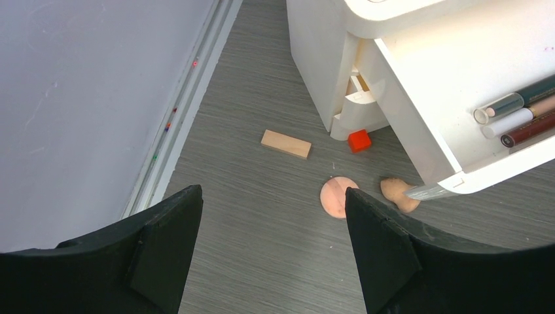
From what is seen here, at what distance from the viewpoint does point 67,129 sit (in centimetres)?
34.9

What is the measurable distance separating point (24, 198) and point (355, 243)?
1.228 ft

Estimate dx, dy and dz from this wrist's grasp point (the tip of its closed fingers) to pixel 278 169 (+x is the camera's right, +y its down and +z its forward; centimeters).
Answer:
(0.4, -0.1, 28.9)

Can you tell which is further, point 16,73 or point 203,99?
point 203,99

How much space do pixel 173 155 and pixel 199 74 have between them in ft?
0.536

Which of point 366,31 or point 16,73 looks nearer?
point 366,31

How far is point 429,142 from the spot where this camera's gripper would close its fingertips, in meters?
0.142

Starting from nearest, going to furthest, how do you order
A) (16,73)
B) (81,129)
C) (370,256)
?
(370,256) < (16,73) < (81,129)

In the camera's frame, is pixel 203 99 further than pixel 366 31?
Yes

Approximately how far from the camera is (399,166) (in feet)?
1.378

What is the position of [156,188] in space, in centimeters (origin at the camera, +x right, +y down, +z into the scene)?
(-20.1, 4.8, 46.8)

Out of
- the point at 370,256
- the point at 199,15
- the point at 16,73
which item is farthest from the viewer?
the point at 199,15

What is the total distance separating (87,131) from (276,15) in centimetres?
37.0

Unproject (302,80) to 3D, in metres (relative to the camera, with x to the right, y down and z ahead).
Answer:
(0.042, -0.133, 0.477)

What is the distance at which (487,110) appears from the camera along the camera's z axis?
0.846ft

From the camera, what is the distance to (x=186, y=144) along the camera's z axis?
0.466 m

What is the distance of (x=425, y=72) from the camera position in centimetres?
28.2

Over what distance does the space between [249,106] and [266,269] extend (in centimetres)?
25.8

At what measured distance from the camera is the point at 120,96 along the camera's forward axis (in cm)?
42.2

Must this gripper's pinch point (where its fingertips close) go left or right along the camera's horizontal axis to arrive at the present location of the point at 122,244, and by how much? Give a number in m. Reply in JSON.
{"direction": "left", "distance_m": 0.039}

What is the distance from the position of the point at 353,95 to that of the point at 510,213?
0.294 m

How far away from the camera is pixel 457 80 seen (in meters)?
0.278

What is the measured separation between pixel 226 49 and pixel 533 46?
1.400ft

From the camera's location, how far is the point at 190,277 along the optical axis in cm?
40.8

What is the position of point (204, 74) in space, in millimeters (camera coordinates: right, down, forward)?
(-129, -149, 501)

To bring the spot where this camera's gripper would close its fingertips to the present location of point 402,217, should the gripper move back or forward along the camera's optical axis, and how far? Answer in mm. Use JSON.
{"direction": "back", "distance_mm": 49}

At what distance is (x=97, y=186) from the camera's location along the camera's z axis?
0.420 metres
